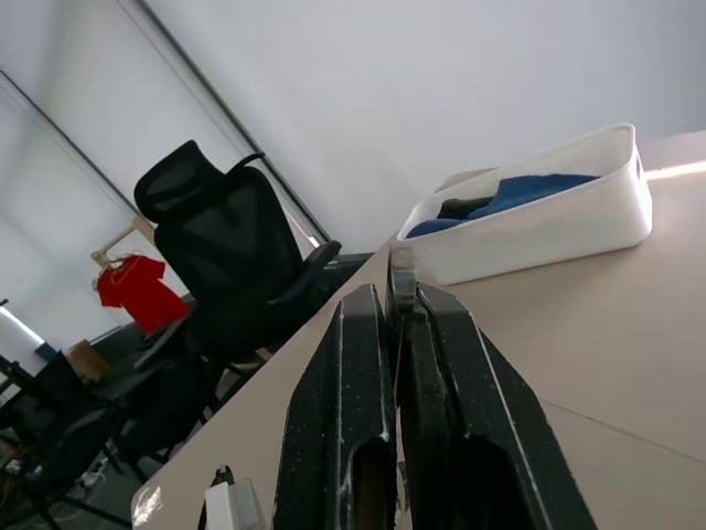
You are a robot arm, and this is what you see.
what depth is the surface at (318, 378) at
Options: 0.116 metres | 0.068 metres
0.068 metres
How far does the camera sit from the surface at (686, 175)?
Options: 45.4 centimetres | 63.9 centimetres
45.4 centimetres
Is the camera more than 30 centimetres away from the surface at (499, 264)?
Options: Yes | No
Yes
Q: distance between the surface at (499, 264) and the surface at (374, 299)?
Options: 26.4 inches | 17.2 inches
17.2 inches
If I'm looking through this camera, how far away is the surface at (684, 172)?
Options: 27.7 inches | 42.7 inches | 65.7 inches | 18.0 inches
18.0 inches
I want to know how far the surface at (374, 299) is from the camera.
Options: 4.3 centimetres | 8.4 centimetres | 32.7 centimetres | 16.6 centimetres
8.4 centimetres
